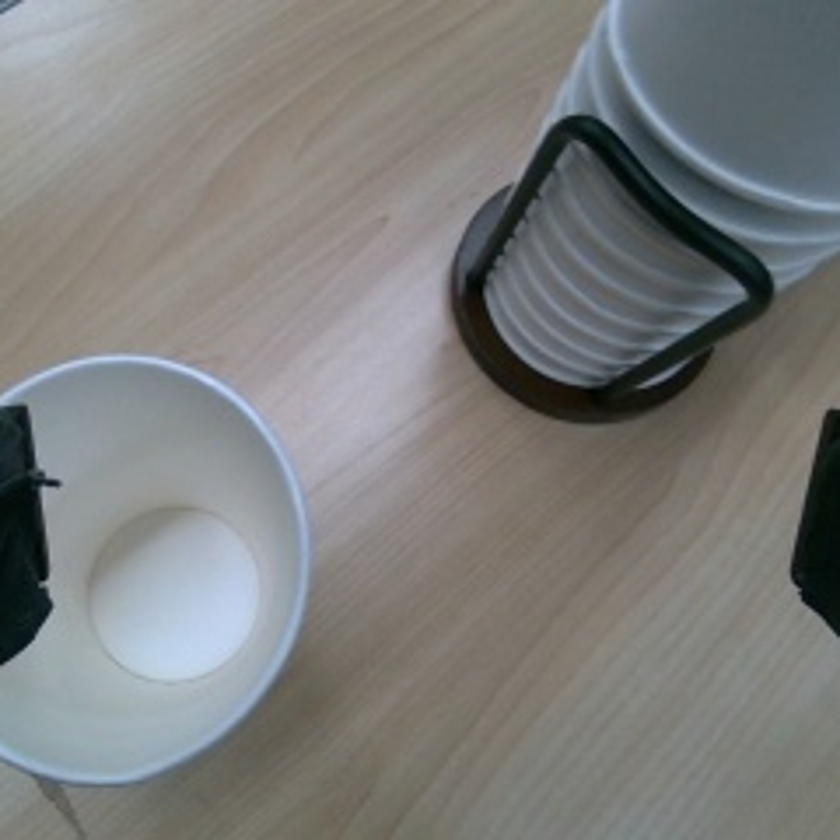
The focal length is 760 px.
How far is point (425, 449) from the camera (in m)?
0.288
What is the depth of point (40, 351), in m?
0.289
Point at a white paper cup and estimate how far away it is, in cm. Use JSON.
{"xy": [145, 670], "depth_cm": 25.7}
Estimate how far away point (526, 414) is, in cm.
29.4
